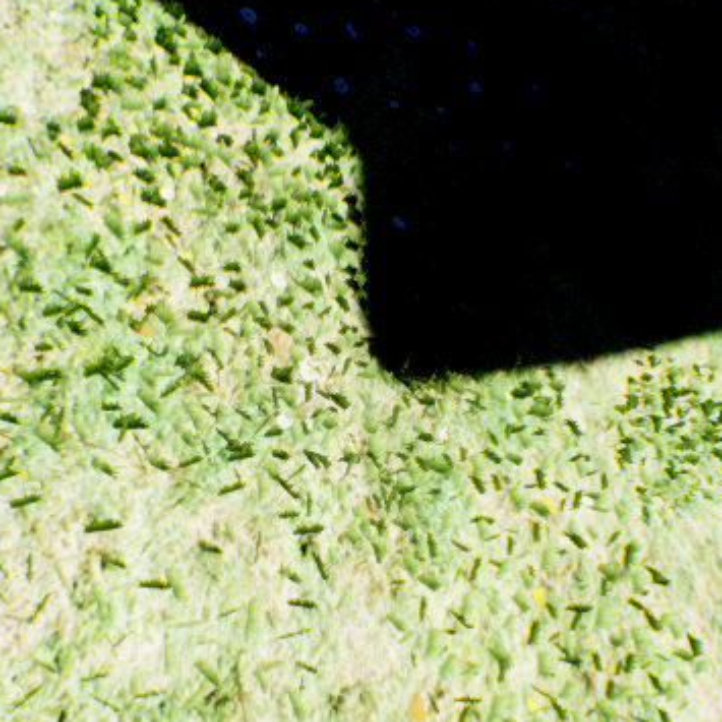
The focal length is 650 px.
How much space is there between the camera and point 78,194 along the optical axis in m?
2.61

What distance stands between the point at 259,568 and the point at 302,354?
3.01 feet

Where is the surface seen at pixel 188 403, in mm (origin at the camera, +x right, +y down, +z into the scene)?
(-673, 172, 2475)

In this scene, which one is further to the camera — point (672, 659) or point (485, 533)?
point (672, 659)

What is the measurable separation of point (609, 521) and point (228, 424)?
86.1 inches

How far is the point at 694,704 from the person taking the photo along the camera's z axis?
3097mm

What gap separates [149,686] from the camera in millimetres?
2011

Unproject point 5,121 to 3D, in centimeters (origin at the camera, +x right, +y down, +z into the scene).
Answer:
(-144, -95, 265)

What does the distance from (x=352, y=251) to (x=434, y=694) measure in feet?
6.81

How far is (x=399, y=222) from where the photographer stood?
3784mm

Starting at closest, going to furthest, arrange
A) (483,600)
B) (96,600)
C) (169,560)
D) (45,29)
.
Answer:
(96,600), (169,560), (483,600), (45,29)

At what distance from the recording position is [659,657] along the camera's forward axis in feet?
9.97

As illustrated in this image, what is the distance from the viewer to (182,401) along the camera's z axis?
2507mm

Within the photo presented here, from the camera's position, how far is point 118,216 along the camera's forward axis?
2613 mm

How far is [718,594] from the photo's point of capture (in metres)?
3.60

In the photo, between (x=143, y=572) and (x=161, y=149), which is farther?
(x=161, y=149)

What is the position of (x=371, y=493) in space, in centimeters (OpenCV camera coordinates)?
(4, 58, 276)

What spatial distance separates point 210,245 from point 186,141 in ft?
1.60

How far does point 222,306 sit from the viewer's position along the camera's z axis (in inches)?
110

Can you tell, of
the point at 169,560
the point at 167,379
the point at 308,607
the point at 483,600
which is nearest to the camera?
the point at 169,560

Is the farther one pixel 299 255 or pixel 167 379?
pixel 299 255

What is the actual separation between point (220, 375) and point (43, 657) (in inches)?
47.9

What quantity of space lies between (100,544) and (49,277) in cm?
105
